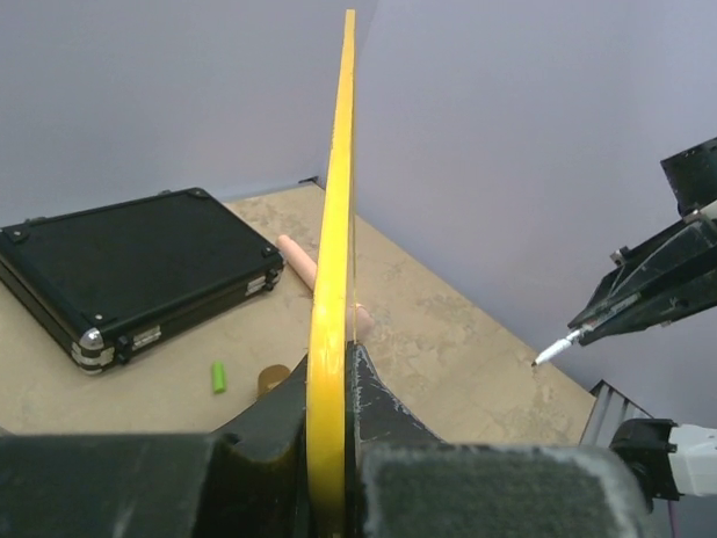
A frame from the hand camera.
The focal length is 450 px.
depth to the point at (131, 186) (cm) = 69
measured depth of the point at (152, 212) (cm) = 63
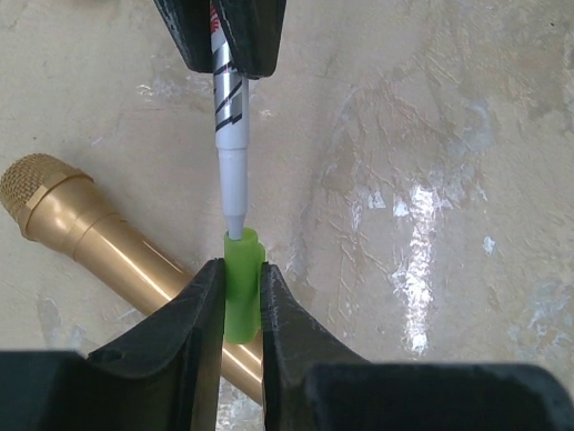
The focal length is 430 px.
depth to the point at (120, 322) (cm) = 26
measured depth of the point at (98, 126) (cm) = 28
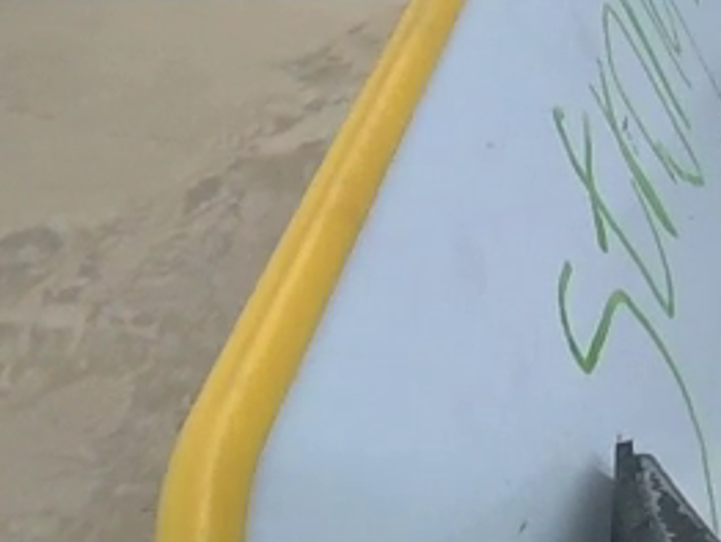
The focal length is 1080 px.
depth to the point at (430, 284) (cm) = 13
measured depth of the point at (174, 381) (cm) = 40
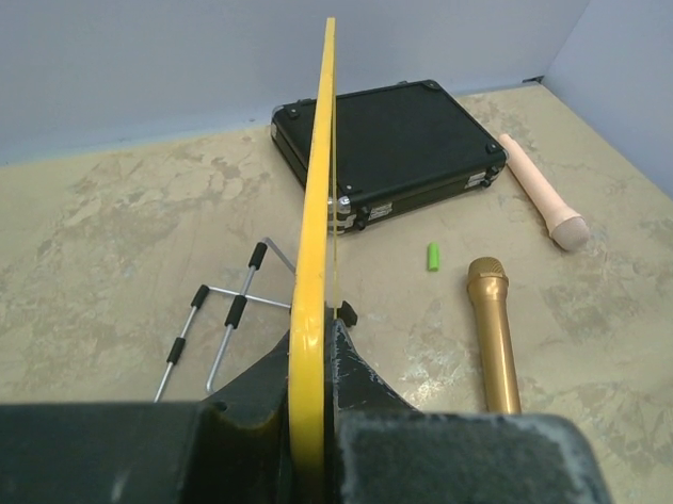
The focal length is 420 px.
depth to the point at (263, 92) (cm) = 64
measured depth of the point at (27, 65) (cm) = 47
